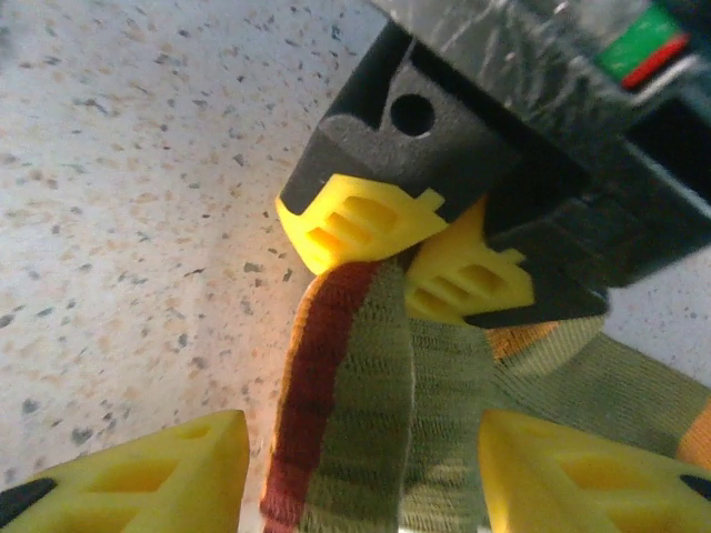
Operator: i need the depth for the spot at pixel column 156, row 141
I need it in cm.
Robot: 11.7 centimeters
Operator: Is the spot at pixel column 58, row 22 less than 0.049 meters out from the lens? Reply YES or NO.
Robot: NO
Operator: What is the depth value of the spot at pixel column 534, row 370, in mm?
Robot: 153 millimeters
